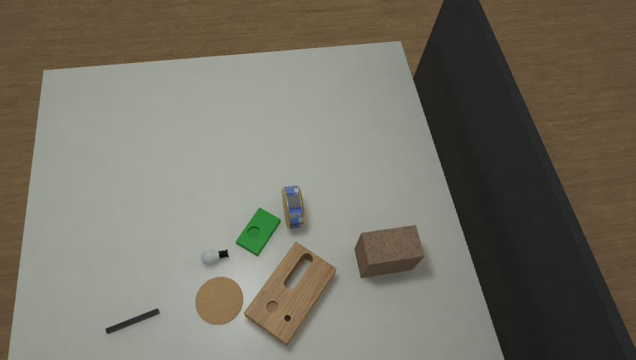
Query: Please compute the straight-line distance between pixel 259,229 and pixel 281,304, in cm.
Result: about 17 cm
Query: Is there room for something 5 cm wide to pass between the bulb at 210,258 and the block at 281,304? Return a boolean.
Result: true
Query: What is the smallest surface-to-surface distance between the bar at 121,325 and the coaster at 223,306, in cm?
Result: about 7 cm
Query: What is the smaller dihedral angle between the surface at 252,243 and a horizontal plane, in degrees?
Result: about 0 degrees
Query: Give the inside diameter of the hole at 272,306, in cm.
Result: about 2 cm
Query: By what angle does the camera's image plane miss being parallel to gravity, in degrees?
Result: about 63 degrees
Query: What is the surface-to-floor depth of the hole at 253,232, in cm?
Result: about 1 cm
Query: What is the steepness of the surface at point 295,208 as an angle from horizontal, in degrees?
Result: about 26 degrees
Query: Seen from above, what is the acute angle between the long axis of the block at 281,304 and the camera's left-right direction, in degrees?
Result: about 56 degrees
